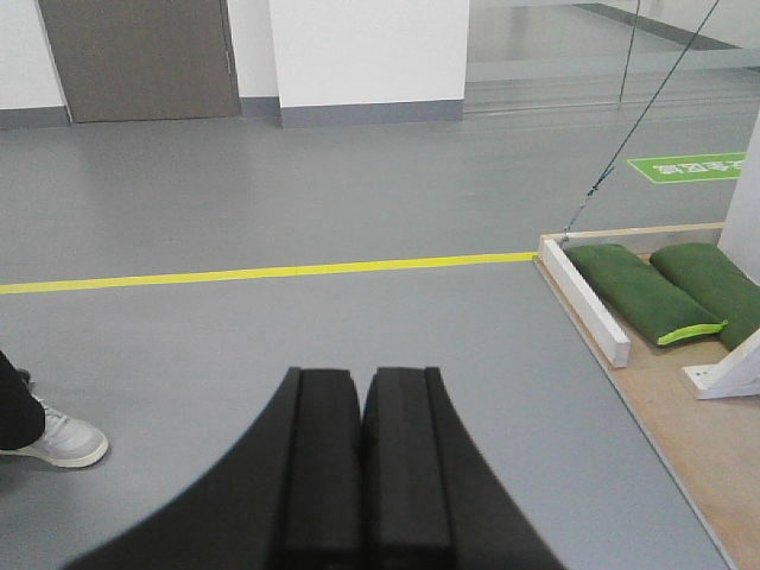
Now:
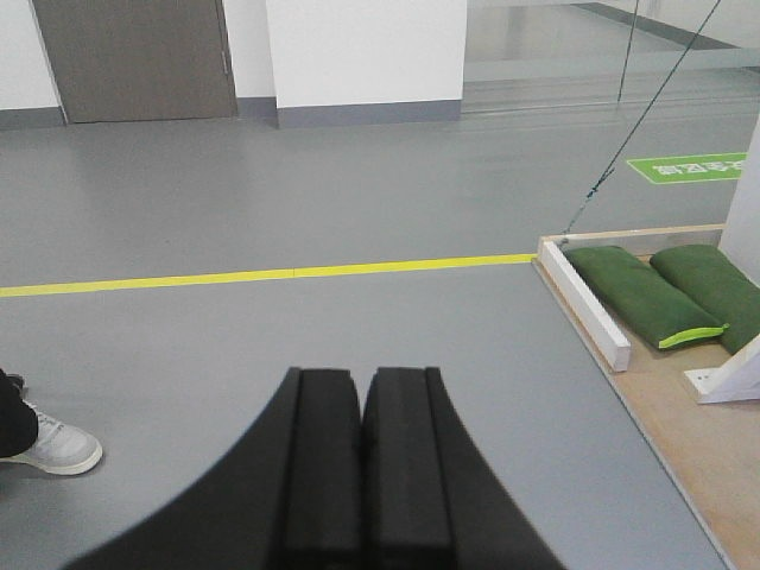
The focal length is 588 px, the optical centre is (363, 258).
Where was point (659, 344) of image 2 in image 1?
[658, 341]
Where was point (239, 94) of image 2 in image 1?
[242, 94]
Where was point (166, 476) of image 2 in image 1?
[171, 469]
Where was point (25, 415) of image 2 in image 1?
[32, 408]
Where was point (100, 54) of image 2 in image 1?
[104, 54]
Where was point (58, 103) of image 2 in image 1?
[63, 103]
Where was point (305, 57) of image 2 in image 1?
[308, 57]
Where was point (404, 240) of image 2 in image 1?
[406, 238]
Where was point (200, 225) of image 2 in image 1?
[203, 223]
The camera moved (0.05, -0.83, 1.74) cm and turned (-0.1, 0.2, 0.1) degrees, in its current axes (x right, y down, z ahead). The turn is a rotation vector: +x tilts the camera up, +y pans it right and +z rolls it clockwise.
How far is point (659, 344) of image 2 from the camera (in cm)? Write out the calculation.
Same point in image 1: (658, 341)
Lens distortion: small
Without the rotation = (658, 341) rotated by (0.1, -0.2, -0.1) degrees = (656, 339)
Parallax in y = 339 - 344 = -5 px, too small to triangulate
Depth by eye ≈ 141.0 cm
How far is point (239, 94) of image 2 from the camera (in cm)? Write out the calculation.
Same point in image 1: (242, 94)
Lens distortion: small
Without the rotation = (242, 94) rotated by (0.1, -0.2, -0.1) degrees = (240, 93)
Parallax in x = 240 - 239 = 1 px, too small to triangulate
Depth by eye ≈ 321.4 cm
